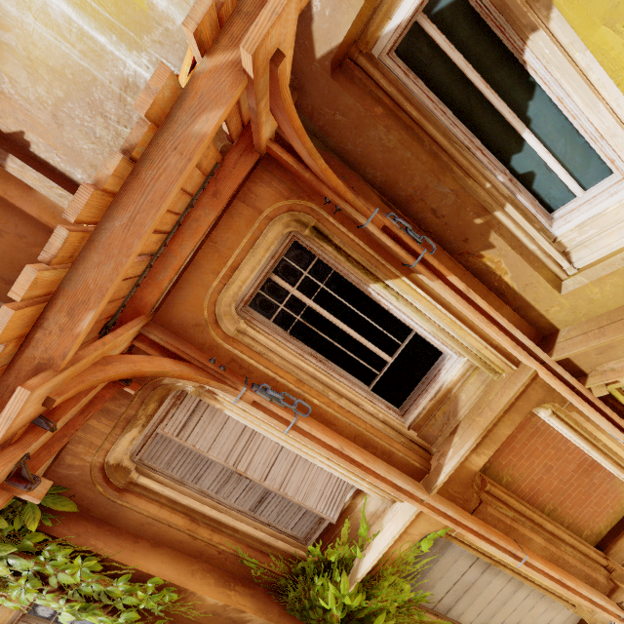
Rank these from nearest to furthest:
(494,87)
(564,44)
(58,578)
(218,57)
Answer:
(218,57), (564,44), (494,87), (58,578)

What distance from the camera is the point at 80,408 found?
246 centimetres

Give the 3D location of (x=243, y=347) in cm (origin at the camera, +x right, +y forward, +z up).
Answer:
(-75, 340, -39)

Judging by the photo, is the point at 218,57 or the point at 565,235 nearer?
the point at 218,57

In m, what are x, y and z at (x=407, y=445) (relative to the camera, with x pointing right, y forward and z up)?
(1.23, 4.05, -1.73)

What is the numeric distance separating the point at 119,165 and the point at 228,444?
3.24 meters

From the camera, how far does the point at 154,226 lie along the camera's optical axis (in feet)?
5.44

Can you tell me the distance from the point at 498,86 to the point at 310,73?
1.65 metres

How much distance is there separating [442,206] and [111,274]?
9.56 ft

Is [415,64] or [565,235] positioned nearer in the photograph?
[415,64]

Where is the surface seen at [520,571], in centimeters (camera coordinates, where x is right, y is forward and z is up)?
(319, 479, -399)

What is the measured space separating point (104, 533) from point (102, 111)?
4688 mm

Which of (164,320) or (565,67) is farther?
(164,320)

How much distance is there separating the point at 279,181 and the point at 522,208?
8.09 feet

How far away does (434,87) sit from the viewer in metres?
2.87

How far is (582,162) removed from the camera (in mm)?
2939

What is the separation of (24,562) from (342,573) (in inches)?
137

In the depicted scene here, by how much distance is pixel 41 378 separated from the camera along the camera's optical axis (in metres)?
1.59

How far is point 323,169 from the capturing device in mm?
2578

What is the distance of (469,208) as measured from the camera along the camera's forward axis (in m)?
3.07

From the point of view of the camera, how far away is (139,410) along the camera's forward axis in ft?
11.3

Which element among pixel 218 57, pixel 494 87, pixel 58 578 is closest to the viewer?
pixel 218 57

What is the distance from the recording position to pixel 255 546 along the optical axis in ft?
13.4
